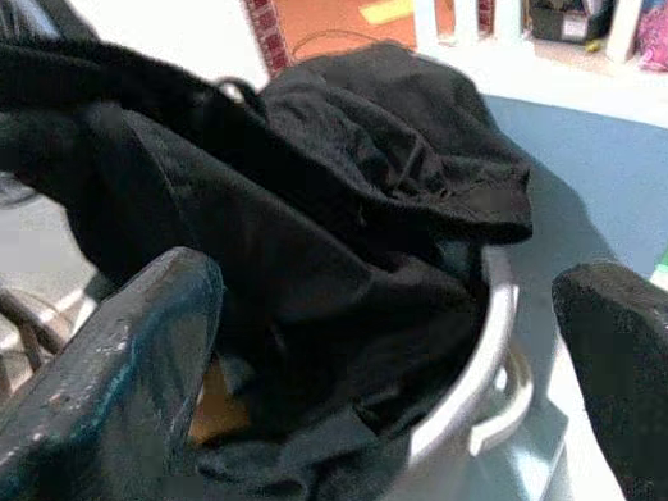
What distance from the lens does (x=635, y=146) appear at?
34.3 centimetres

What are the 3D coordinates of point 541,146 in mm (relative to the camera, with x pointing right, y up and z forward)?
(156, 77, 382)

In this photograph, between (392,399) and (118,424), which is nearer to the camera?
(118,424)

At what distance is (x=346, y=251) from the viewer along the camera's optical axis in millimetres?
310

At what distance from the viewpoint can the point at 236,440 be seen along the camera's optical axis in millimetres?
295

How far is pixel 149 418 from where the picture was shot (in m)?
0.070

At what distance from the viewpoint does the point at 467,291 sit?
1.117 ft

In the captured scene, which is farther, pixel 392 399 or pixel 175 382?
pixel 392 399

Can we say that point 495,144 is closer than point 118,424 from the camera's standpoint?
No

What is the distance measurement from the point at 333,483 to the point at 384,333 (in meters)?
0.096

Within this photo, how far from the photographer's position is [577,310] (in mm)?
92

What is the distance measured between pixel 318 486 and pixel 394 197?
0.182 metres

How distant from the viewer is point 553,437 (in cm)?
56.3

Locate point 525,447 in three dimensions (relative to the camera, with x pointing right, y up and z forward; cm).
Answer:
(20.9, -21.6, 56.0)

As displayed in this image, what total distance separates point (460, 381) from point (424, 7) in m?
1.028

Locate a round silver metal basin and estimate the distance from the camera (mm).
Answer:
(480, 355), 301 mm

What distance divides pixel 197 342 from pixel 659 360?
0.071 m

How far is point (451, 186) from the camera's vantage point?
0.349 meters
